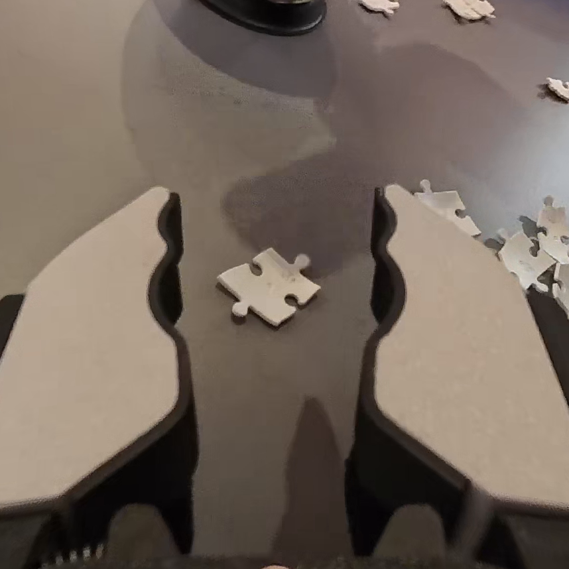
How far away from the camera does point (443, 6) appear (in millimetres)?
373

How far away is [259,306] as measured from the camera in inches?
7.71

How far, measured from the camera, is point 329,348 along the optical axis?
201 millimetres

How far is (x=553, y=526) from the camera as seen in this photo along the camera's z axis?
6.2 cm

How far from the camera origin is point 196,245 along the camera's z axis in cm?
20.2

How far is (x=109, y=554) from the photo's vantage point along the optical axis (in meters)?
0.060

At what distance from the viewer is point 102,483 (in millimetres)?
66

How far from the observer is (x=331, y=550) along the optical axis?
16.7 cm
